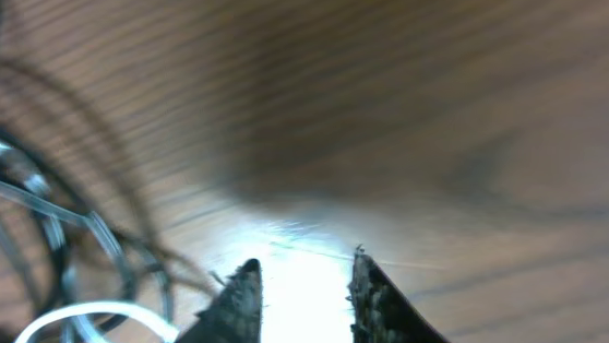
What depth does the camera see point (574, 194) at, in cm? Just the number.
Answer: 13.8
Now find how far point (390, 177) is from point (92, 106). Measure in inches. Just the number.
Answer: 4.7
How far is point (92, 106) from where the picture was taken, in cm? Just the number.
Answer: 13.6
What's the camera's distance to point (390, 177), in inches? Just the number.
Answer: 5.4
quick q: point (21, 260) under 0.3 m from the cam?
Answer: Yes
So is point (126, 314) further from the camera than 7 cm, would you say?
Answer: Yes
